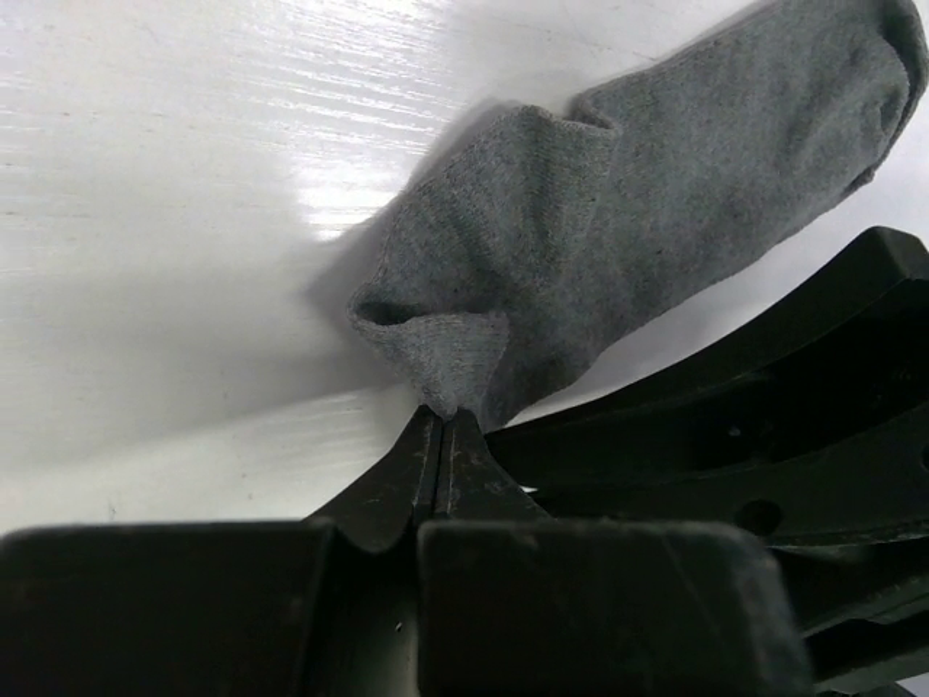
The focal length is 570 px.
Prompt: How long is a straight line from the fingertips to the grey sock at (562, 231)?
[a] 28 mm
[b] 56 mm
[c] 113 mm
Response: b

